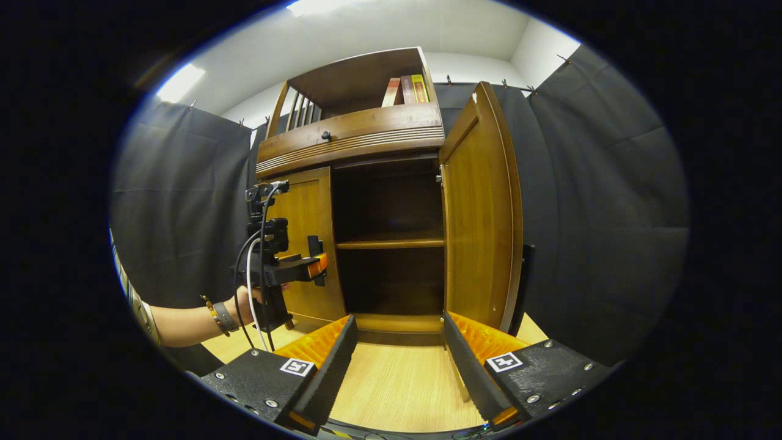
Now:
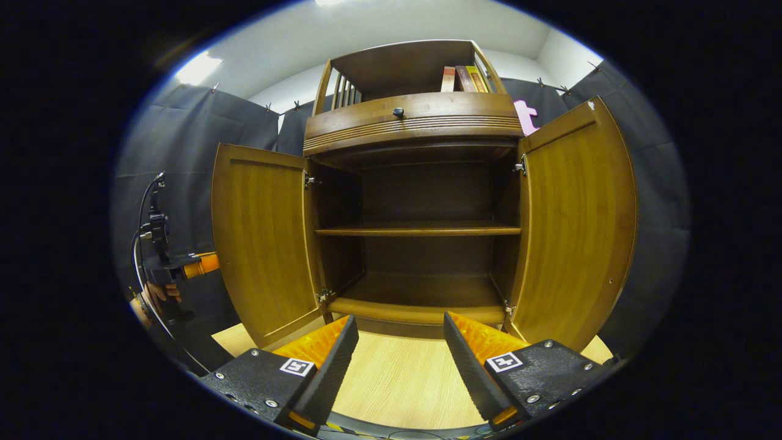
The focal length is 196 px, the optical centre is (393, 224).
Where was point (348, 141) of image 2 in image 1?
[288, 164]
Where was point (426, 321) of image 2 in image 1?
[366, 326]
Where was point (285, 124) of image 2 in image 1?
[256, 140]
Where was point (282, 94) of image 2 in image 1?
[256, 108]
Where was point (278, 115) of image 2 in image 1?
[251, 130]
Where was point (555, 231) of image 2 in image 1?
[461, 243]
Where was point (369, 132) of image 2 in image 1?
[304, 155]
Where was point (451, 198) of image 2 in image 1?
[399, 209]
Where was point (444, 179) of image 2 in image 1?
[393, 191]
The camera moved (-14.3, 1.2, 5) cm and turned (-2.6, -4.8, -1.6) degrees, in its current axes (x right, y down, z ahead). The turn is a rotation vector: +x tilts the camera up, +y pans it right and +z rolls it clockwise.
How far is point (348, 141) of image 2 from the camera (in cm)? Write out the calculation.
Same point in image 1: (288, 164)
Lens distortion: too large to triangulate
Depth ≈ 45.6 cm
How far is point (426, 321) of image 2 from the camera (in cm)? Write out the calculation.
Same point in image 1: (366, 326)
Lens distortion: too large to triangulate
Depth ≈ 50.3 cm
